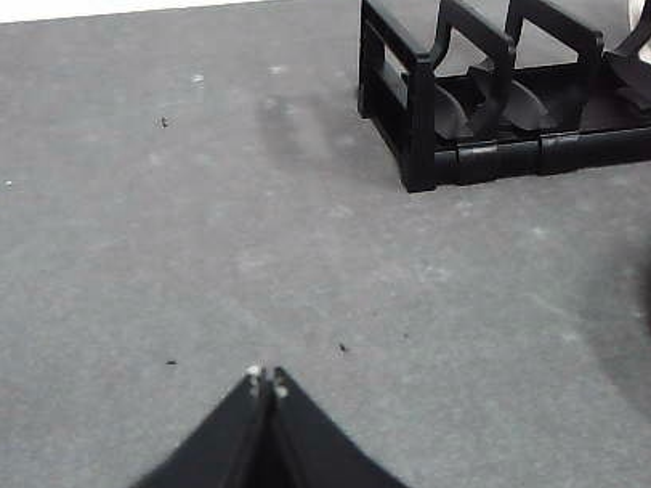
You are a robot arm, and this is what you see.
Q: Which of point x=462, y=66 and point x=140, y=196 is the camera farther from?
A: Probably point x=462, y=66.
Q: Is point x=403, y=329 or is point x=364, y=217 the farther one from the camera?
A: Point x=364, y=217 is the more distant one.
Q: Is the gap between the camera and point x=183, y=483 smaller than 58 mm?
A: no
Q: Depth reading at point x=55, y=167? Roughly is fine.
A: Roughly 445 mm.
